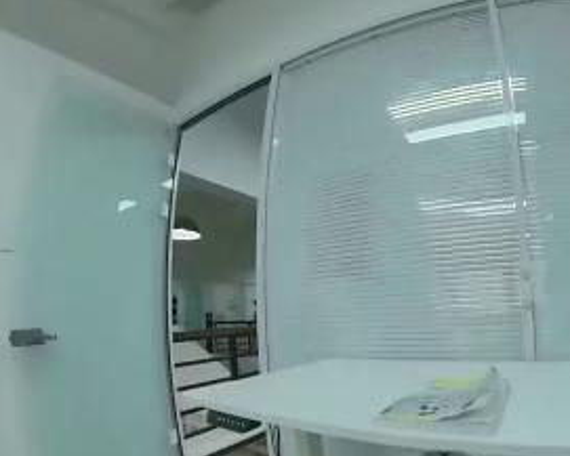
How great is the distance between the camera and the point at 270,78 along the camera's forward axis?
5.829 ft

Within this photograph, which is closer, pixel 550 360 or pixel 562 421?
pixel 562 421

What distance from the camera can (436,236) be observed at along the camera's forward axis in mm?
977

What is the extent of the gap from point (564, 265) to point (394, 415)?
2.314 ft

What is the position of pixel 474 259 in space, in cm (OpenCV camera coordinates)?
(57.7, 8.4, 87.1)

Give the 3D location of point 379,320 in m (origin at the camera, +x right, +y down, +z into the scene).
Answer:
(0.315, 0.323, 1.058)

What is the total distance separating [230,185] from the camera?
279.3 centimetres

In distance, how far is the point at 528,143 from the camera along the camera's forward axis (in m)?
0.822

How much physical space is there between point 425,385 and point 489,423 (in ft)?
0.868

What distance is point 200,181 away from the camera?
105.99 inches

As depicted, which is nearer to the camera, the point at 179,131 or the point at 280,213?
the point at 280,213

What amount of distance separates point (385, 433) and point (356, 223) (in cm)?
90.1

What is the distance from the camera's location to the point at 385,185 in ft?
3.788

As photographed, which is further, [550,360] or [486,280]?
[486,280]

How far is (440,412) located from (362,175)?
980mm

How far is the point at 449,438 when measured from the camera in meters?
0.315

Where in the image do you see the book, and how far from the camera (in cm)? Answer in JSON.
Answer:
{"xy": [444, 398], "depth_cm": 44.9}

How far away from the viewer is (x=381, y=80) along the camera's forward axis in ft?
4.225
